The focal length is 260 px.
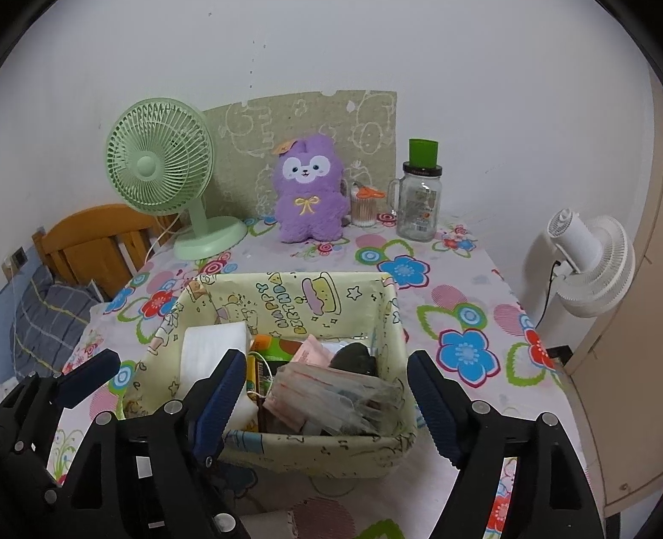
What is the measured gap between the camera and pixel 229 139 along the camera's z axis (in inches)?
20.08

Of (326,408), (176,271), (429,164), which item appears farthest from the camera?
(176,271)

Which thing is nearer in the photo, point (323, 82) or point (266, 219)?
point (323, 82)

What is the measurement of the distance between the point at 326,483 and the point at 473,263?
398 millimetres

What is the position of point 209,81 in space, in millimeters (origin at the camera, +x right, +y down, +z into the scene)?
(-265, -423, 425)

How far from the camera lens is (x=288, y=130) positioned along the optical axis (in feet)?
1.65

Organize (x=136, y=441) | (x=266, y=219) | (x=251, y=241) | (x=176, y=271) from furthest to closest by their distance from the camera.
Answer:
(x=266, y=219) → (x=251, y=241) → (x=176, y=271) → (x=136, y=441)

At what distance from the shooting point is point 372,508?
14.0cm

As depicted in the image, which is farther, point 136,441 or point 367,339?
point 367,339

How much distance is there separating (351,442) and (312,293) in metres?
0.15

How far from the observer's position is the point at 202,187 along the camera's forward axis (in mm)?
392

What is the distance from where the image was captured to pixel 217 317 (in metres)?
0.26

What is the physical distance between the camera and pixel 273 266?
430 millimetres

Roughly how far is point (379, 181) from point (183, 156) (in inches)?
15.90

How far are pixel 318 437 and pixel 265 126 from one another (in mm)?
567

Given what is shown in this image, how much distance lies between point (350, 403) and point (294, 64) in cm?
58.0

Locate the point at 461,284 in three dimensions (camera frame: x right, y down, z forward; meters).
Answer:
(0.197, 0.021, 0.362)

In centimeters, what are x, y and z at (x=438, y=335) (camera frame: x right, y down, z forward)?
(12.8, 7.7, 28.8)

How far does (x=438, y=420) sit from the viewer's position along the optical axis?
75 mm

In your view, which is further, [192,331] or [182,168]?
[182,168]

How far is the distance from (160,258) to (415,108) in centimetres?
63.3

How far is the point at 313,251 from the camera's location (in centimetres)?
46.0

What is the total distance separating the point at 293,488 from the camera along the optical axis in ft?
0.52
